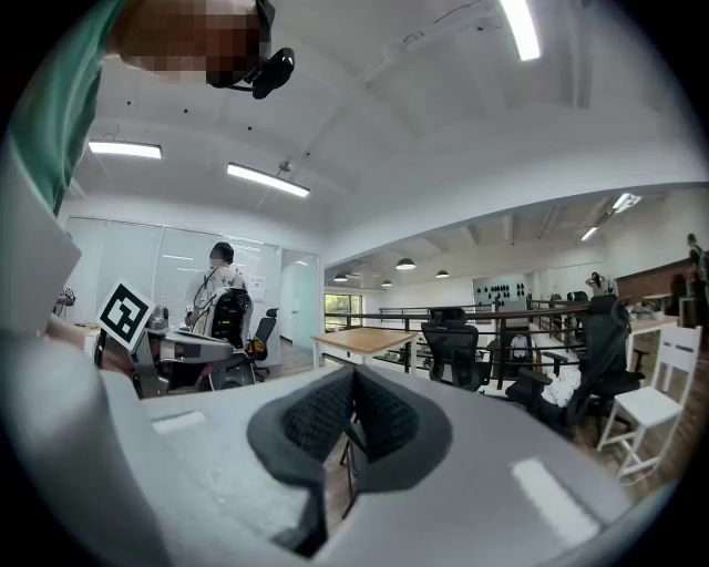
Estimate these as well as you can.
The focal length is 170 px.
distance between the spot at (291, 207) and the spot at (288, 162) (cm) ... 189
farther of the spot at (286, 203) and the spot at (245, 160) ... spot at (286, 203)
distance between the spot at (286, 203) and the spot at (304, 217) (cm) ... 53
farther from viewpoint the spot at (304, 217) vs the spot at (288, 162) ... spot at (304, 217)
